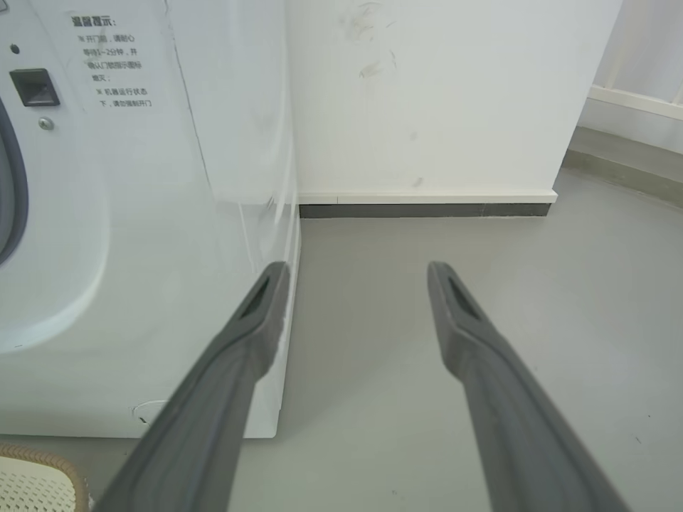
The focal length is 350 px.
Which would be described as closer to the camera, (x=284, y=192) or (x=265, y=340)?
(x=265, y=340)

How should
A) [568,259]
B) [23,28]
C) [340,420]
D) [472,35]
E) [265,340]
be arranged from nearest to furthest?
[265,340] → [23,28] → [340,420] → [472,35] → [568,259]

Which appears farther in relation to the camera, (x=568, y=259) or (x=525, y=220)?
(x=525, y=220)

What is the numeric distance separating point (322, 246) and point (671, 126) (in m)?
1.34

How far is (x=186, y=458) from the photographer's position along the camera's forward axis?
0.192ft

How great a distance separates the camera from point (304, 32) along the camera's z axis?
0.70 meters

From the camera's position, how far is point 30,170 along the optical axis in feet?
0.83

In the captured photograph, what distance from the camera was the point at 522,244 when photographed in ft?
2.89

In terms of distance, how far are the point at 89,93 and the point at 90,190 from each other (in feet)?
0.28

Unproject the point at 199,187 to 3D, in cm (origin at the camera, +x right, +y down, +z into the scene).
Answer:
(-9.6, -4.7, 24.0)

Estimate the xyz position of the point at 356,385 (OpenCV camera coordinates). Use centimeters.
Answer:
(2.4, 21.6, 58.8)

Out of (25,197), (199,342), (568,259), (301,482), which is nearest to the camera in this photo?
(25,197)

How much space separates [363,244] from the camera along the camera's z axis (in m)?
0.88

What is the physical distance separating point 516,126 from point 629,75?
0.76 metres

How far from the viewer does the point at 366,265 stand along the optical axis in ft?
2.69

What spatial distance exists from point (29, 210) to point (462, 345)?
13.29 inches

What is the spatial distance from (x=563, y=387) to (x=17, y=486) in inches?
30.33

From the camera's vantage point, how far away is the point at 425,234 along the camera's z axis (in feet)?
3.00

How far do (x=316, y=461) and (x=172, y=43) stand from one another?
0.51 meters

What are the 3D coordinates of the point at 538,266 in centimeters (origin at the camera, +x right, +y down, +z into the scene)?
(46.8, 2.4, 81.6)

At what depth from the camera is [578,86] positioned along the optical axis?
0.75m

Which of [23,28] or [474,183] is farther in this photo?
[474,183]

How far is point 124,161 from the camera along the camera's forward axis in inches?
8.93
